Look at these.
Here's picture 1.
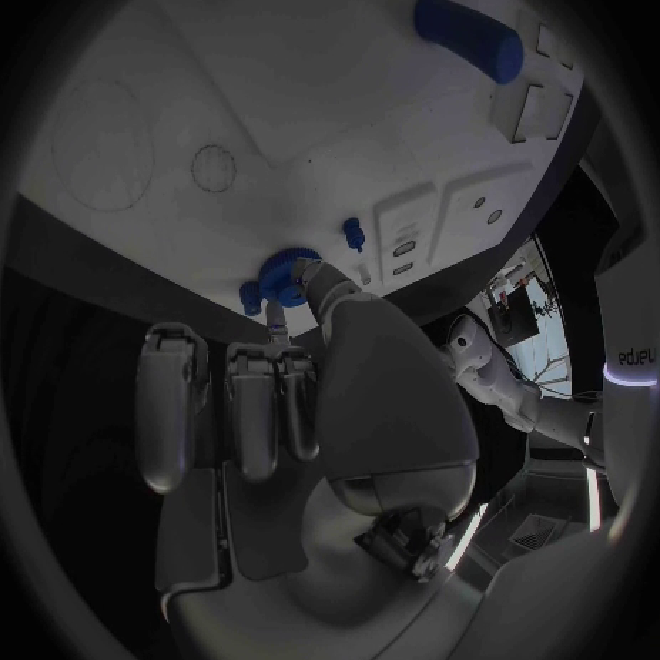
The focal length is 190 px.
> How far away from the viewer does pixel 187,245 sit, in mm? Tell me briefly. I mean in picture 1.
Pixel 187,245 sits about 104 millimeters away.
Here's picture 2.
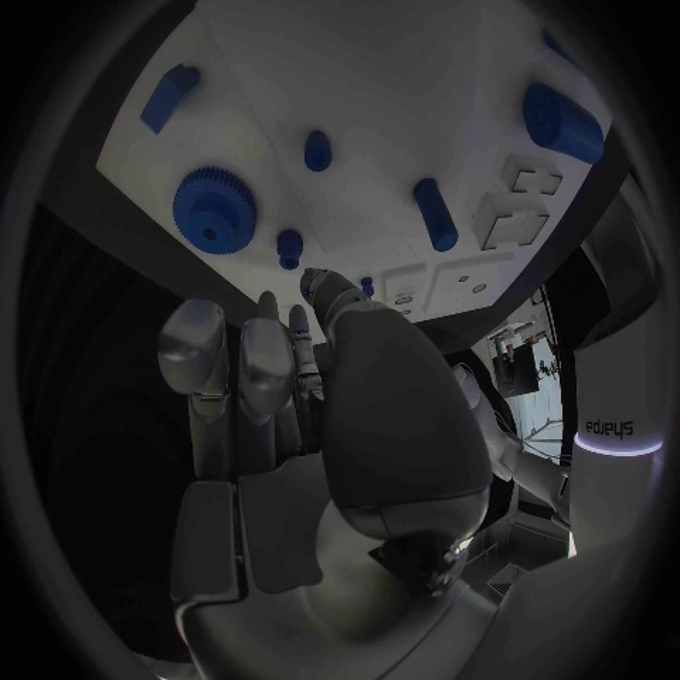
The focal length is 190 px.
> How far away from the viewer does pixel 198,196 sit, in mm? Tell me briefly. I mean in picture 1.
Maybe 80 millimeters.
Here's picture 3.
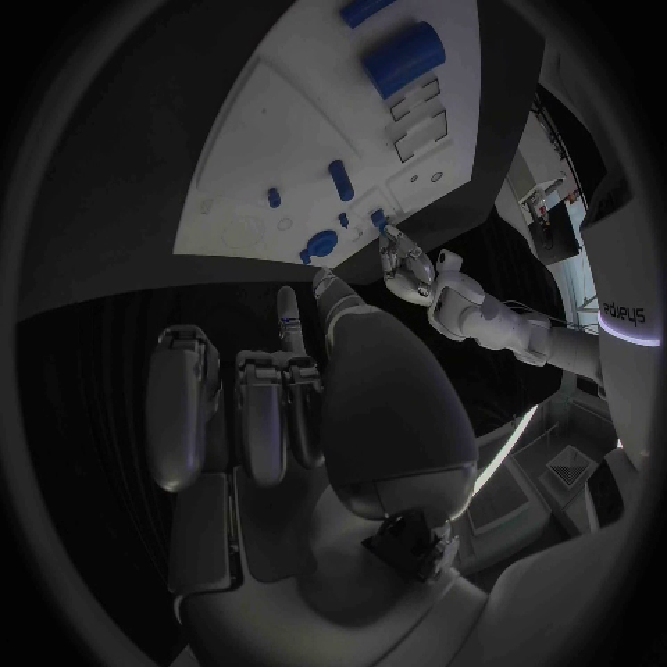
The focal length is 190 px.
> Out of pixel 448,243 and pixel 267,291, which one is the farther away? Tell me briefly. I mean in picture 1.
Pixel 448,243 is further.
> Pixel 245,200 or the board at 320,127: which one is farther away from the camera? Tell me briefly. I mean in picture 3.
Pixel 245,200 is more distant.
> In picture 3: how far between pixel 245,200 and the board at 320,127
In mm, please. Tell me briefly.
About 100 millimeters.
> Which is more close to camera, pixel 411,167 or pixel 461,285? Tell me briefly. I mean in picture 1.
I'd say pixel 411,167.
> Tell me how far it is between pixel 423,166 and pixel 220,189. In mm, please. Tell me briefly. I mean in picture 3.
I get 269 millimeters.
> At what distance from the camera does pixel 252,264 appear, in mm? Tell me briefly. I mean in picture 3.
Pixel 252,264 sits about 333 millimeters away.
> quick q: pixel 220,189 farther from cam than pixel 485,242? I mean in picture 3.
no
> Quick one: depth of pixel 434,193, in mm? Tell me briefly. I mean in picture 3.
296 millimeters from the camera.
